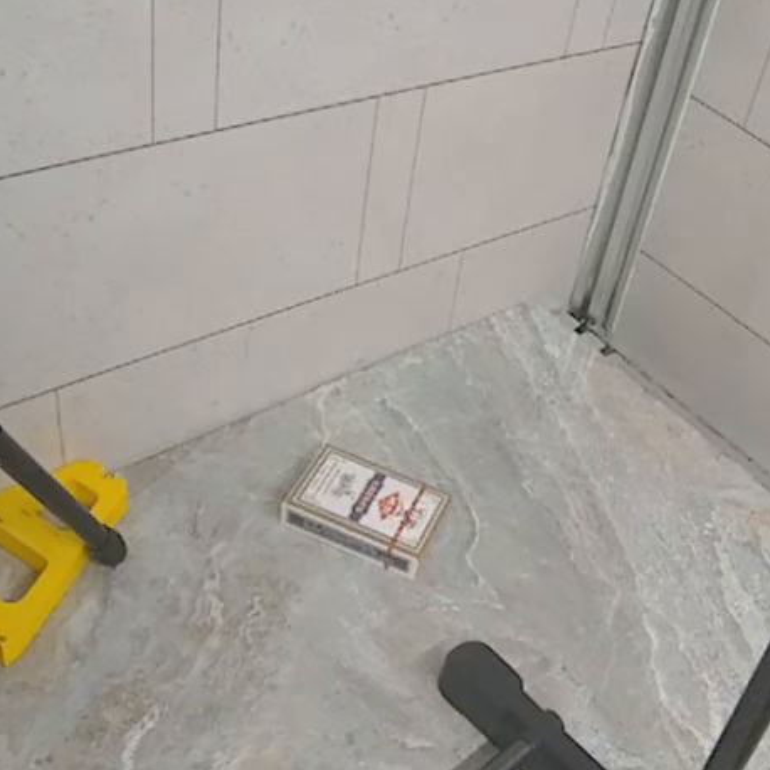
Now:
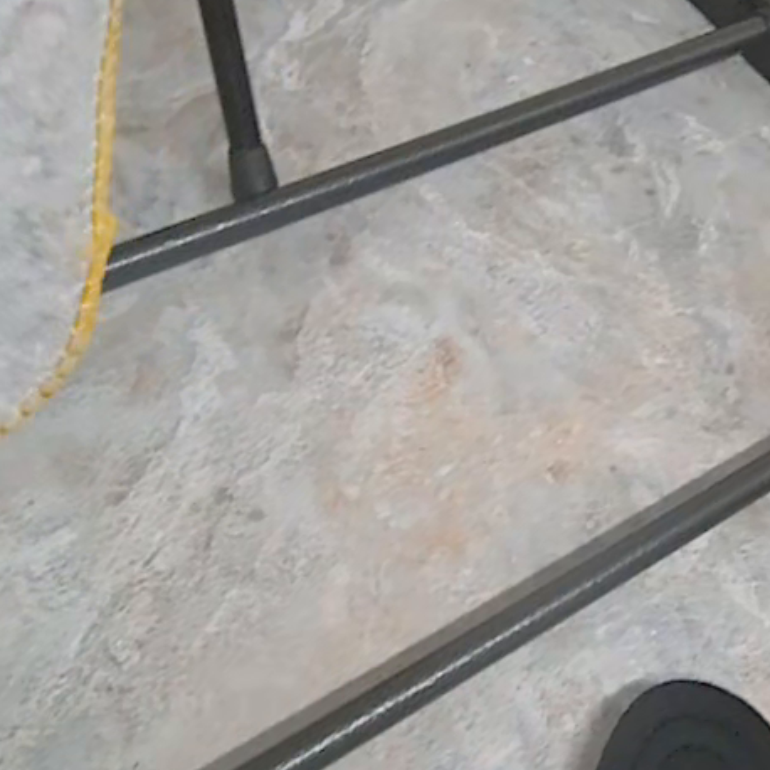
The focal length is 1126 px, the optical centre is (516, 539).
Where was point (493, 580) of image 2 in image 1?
out of view
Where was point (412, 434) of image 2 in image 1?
out of view
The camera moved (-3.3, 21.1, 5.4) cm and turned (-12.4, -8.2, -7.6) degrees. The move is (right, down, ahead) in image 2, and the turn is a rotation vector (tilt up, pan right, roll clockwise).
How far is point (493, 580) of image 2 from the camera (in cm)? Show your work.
Match in image 1: out of view, so can't triangulate
Depth by eye: about 38.1 cm
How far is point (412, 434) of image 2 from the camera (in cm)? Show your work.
Match in image 1: out of view, so can't triangulate
Depth by eye: about 40.1 cm
